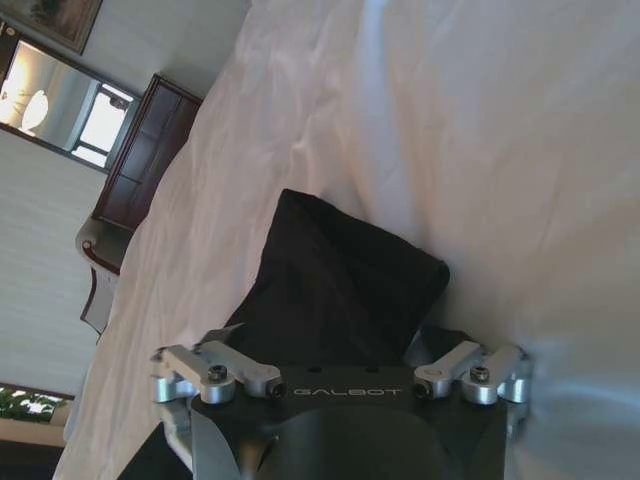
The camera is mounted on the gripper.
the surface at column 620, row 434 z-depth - 0.11 m.
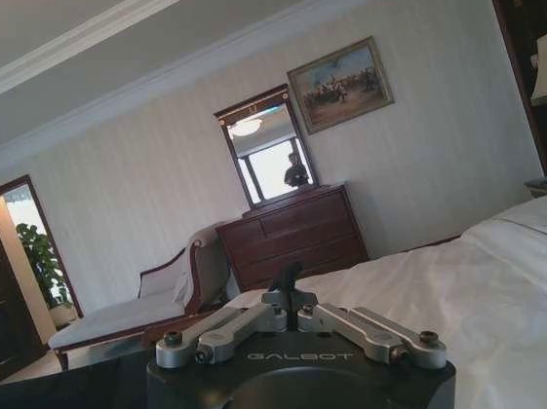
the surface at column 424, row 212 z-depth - 3.42 m.
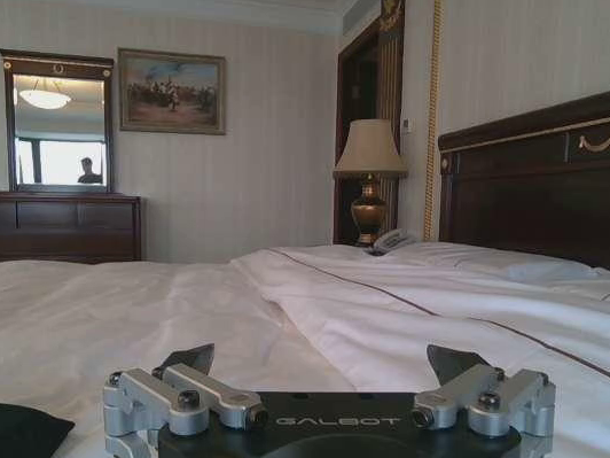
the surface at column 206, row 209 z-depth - 3.66 m.
